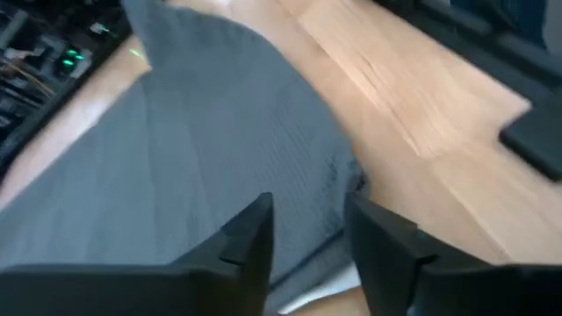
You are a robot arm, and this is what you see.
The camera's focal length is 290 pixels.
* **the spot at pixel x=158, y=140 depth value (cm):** 27.2
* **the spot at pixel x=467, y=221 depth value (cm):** 10.4
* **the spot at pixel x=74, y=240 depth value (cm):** 28.2
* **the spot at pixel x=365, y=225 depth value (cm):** 8.7
